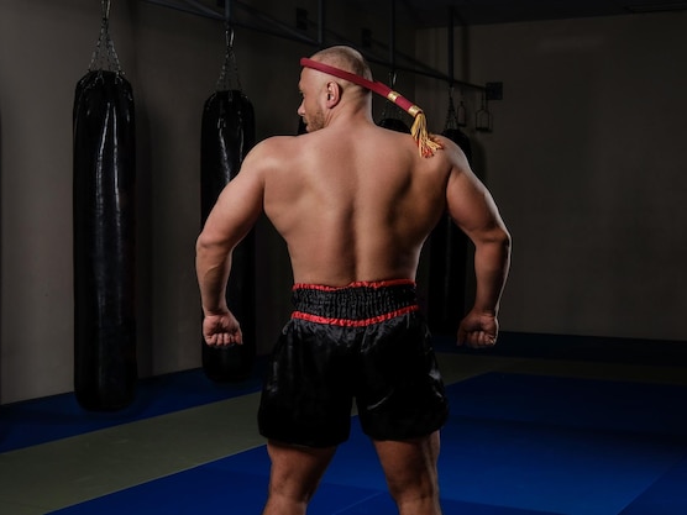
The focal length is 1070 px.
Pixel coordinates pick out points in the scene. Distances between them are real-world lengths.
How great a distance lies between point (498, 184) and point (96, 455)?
6320mm

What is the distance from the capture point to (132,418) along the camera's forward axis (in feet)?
18.1

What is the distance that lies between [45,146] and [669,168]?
226 inches

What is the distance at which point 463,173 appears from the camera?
8.15 feet

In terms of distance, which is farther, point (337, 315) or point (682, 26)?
point (682, 26)

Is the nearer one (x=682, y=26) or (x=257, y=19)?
(x=257, y=19)

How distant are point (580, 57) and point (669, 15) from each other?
0.85 meters

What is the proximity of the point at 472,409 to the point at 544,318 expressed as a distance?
420 centimetres

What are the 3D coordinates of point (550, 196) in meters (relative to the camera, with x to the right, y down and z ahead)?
(1.92, -0.56, 9.97)

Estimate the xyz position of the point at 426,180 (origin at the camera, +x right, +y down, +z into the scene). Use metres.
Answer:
(0.19, -0.18, 2.46)

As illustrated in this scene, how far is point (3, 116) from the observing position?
5665 millimetres

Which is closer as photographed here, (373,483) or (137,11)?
(373,483)

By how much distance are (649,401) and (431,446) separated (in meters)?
4.12

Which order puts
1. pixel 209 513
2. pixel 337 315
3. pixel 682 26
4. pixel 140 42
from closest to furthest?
1. pixel 337 315
2. pixel 209 513
3. pixel 140 42
4. pixel 682 26

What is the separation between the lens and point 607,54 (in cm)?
971

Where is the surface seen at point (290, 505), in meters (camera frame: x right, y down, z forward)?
(-0.12, 0.57, 2.45)

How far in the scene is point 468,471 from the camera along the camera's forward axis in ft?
14.6

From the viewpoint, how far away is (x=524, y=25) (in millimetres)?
10027

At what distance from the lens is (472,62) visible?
10293 millimetres

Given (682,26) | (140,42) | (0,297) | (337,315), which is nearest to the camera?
(337,315)

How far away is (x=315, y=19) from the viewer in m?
8.64

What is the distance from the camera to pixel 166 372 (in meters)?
7.01

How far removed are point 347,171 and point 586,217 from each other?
7.72 metres
